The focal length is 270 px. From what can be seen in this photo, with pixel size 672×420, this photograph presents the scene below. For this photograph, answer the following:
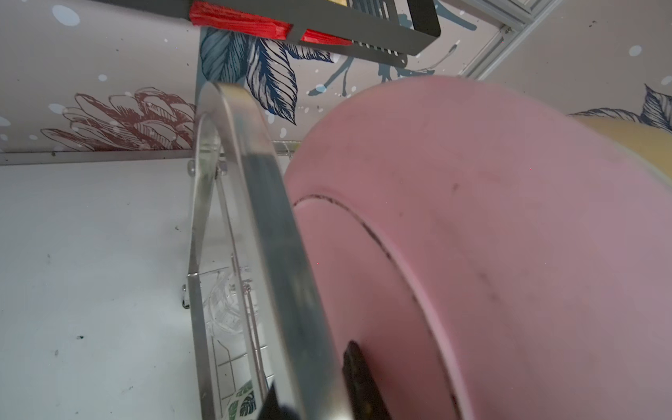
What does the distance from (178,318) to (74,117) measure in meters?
0.339

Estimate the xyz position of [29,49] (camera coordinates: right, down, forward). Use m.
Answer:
(-0.386, -0.189, 0.308)

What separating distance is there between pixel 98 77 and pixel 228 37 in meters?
0.197

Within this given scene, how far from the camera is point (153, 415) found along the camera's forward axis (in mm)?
332

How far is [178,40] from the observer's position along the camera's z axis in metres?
0.378

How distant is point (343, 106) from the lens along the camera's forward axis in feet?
0.305

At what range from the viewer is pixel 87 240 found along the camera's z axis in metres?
0.375

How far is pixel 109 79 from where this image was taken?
0.378m

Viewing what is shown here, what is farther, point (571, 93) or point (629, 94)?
point (571, 93)

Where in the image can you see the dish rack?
[267,223]

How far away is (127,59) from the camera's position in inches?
14.46

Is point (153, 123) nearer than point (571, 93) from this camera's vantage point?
Yes

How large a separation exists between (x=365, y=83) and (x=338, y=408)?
65.3cm

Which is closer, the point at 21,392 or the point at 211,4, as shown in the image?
the point at 211,4

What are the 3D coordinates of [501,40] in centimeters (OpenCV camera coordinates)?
(39.3, -37.8, 64.8)

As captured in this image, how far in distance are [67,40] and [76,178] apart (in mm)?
190

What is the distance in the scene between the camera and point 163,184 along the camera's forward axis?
46.3cm

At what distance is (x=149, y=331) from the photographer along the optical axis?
1.195ft
